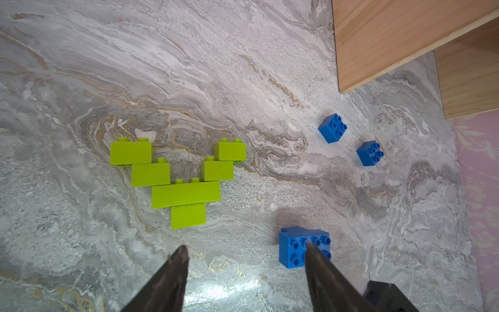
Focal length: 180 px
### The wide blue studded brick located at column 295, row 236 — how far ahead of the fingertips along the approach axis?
7.9 centimetres

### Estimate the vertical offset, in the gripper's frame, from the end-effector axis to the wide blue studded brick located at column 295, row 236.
down: 8.6 centimetres

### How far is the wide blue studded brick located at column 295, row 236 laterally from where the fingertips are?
right: 5.6 centimetres

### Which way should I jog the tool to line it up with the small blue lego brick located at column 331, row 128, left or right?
right

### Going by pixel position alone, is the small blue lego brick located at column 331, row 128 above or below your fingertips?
above

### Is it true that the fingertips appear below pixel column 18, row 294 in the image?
no

